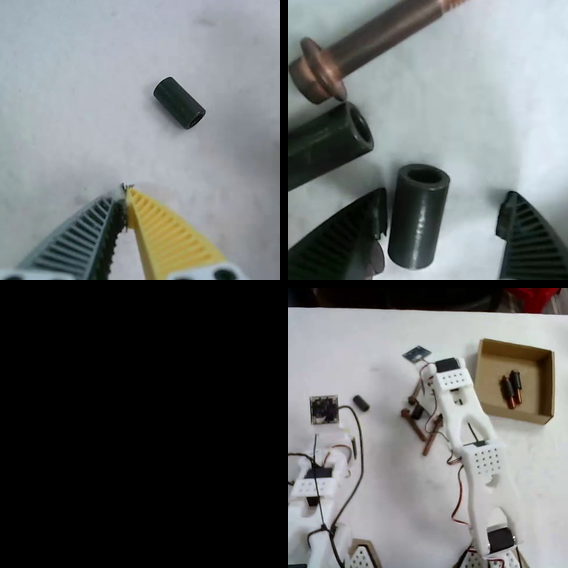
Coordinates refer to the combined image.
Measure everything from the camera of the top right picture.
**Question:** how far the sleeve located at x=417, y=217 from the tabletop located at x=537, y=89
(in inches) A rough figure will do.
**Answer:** 2 in

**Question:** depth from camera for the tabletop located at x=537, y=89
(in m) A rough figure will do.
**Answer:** 0.10 m

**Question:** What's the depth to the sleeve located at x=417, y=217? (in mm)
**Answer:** 104 mm

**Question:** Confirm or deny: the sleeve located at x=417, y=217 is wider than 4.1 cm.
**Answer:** no

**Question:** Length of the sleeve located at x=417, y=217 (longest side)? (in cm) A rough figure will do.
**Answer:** 4 cm

